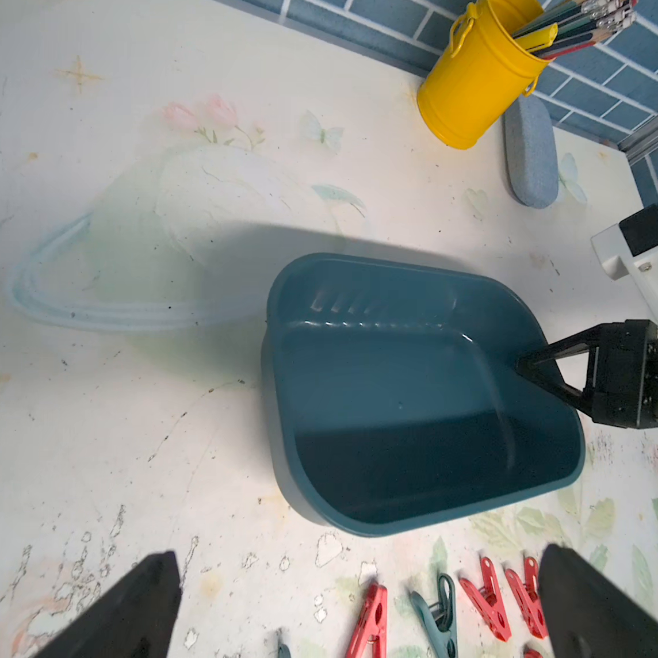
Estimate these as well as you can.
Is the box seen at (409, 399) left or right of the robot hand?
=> right
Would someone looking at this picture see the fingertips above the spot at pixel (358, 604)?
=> Yes
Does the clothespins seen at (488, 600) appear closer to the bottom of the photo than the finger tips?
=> Yes
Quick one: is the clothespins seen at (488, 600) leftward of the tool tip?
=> No
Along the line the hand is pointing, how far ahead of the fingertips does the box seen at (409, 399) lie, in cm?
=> 19.9
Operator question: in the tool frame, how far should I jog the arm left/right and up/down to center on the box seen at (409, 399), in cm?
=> 4.1 right; 10.2 down
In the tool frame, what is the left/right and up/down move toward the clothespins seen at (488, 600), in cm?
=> 10.5 right; 23.6 down
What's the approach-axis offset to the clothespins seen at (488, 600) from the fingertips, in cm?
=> 12.6
